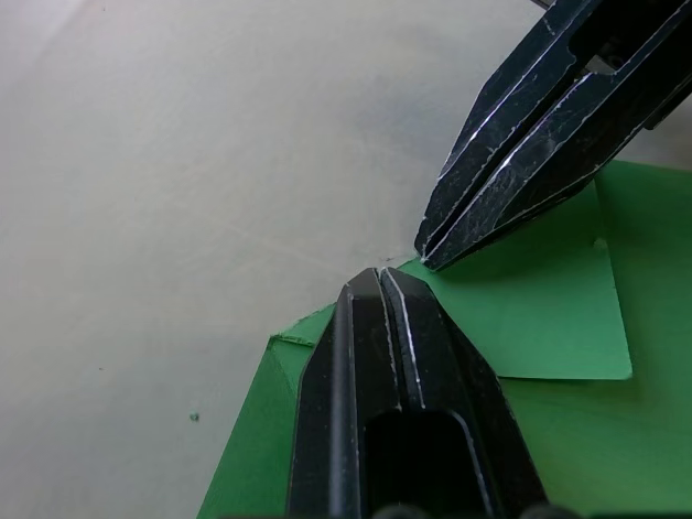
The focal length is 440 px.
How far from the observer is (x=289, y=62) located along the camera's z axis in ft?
0.44

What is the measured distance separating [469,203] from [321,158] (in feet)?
0.15

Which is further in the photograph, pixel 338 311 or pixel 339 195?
pixel 339 195

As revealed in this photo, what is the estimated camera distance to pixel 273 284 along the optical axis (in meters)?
0.10

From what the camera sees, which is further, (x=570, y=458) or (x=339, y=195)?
(x=339, y=195)

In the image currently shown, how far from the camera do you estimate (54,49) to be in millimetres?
136

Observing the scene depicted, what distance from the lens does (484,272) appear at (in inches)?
4.20

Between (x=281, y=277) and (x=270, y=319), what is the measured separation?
1.1cm

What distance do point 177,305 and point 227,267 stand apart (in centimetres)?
1.4

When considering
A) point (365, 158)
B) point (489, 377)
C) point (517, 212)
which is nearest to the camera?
point (489, 377)

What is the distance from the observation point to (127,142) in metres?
0.12

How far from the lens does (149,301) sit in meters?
0.10

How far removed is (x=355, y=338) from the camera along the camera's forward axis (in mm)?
66

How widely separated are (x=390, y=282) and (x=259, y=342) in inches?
1.28

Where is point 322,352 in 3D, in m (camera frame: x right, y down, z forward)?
(-0.004, 0.015, 0.069)

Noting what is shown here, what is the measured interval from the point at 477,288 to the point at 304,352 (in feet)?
0.14

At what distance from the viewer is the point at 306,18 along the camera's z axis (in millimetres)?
143

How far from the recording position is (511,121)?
8.8 cm

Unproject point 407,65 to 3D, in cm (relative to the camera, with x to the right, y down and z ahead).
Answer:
(1.9, -6.1, 13.4)

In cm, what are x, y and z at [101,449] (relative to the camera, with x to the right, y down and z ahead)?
(-4.8, 3.7, 8.4)

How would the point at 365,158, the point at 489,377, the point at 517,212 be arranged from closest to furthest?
the point at 489,377 < the point at 517,212 < the point at 365,158

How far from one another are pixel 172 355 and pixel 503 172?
79 millimetres
